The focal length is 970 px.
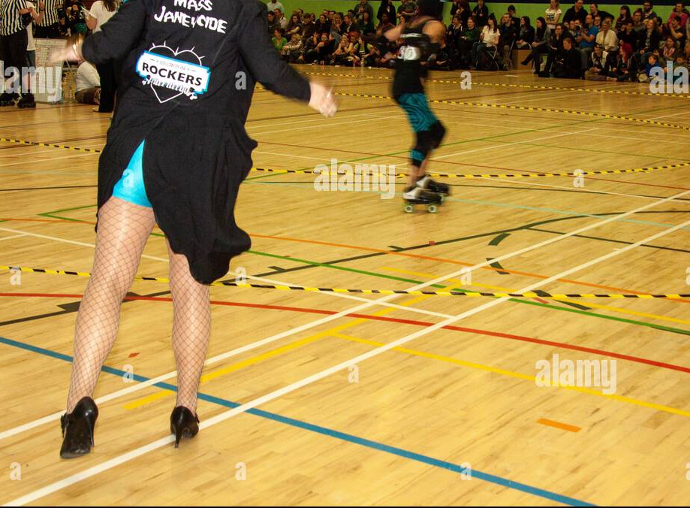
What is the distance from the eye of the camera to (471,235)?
659 cm

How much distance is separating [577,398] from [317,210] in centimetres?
372

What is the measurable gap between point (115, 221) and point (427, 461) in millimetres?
1281

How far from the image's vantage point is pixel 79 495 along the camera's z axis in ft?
9.62

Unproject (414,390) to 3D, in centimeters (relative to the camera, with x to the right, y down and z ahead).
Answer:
(28, 54, 385)

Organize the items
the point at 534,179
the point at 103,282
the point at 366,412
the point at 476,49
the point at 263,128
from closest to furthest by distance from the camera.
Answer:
the point at 103,282, the point at 366,412, the point at 534,179, the point at 263,128, the point at 476,49

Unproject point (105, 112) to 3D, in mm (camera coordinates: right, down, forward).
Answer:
(-3290, -1945, 13237)

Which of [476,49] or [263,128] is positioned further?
[476,49]

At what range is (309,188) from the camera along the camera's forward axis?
26.7 feet

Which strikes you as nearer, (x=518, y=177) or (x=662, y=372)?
(x=662, y=372)

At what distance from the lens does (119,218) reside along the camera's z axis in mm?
2952

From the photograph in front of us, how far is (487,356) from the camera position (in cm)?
426

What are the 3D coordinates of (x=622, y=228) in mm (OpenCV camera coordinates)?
(1996, -186, 6920)

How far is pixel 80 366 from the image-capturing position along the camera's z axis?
9.87 feet

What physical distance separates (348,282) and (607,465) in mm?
2361

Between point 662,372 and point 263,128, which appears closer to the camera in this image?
point 662,372

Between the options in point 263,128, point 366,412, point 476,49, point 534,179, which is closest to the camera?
point 366,412

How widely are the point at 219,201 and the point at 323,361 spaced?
1.37 metres

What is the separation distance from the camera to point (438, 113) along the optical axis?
46.5 feet

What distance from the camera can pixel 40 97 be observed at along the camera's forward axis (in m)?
14.4

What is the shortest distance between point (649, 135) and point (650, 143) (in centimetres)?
81

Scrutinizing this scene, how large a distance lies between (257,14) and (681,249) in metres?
4.23

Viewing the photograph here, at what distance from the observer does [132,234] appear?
117 inches
